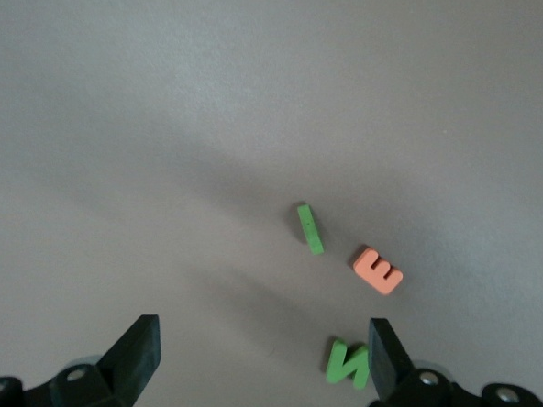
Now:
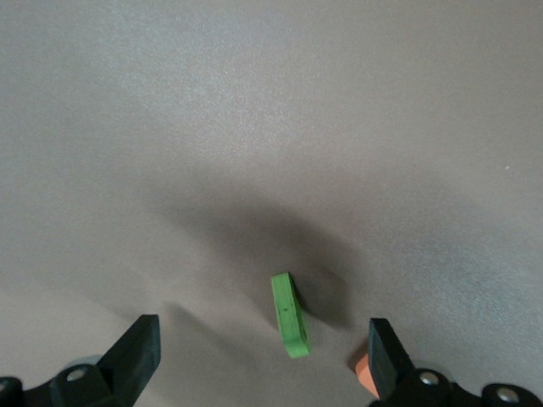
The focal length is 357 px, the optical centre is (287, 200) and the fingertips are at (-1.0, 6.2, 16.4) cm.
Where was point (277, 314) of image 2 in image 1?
[303, 226]
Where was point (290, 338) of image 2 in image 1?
[311, 239]
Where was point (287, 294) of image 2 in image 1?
[308, 216]
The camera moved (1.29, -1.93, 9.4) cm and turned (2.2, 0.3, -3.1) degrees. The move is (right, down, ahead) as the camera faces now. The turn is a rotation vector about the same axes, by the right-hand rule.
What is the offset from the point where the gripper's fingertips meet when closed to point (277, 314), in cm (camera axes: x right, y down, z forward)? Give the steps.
Same point in image 1: (303, 226)
Lens distortion: small
Without the rotation = (303, 226) rotated by (-2.2, -0.3, 3.1) degrees = (299, 241)
Disparity in y = 241 - 314 = -73 px
Pixels from centre = 241 - 200 = 41 px
Depth = (focal length · move down - pixels from centre · move ahead) / disparity = (357 · (-1.93) - 41 · 9.4) / (-73) = (-689.01 - 385.4) / (-73) = -1074.41 / (-73) = 14.7 cm
Right of the camera = (x - centre x) · depth / focal length = (277 - 287) · 14.7 / 357 = -0.4 cm
Down from the camera = (y - centre y) · depth / focal length = (314 - 200) · 14.7 / 357 = 4.7 cm
Offset = (right, down, depth) - fingertips = (-0.4, 4.7, 14.7) - (-1.0, 6.2, 16.4) = (0.6, -1.5, -1.7) cm
Would the fingertips close on that exact spot? maybe
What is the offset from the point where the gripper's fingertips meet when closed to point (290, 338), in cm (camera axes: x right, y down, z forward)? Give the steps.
Same point in image 1: (311, 239)
Lens distortion: small
Without the rotation = (311, 239) rotated by (-2.2, -0.3, 3.1) degrees = (307, 254)
Disparity in y = 254 - 338 = -84 px
Pixels from centre = 254 - 200 = 54 px
Depth = (focal length · move down - pixels from centre · move ahead) / disparity = (357 · (-1.93) - 54 · 9.4) / (-84) = (-689.01 - 507.6) / (-84) = -1196.61 / (-84) = 14.2 cm
Right of the camera = (x - centre x) · depth / focal length = (290 - 287) · 14.2 / 357 = 0.1 cm
Down from the camera = (y - centre y) · depth / focal length = (338 - 200) · 14.2 / 357 = 5.5 cm
Offset = (right, down, depth) - fingertips = (0.1, 5.5, 14.2) - (-1.0, 6.2, 16.4) = (1.1, -0.7, -2.2) cm
Would the fingertips close on that exact spot? yes
